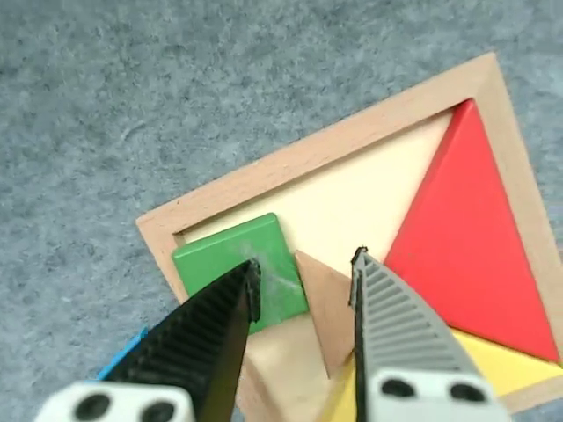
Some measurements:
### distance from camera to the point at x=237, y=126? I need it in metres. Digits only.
0.131

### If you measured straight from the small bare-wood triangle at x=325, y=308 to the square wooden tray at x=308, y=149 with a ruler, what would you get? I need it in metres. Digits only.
0.053

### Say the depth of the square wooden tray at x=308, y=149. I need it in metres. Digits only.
0.123

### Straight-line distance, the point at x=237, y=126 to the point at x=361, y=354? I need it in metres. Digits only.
0.081

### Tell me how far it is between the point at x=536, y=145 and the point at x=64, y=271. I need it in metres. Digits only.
0.167

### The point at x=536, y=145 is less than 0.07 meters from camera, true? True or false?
False.

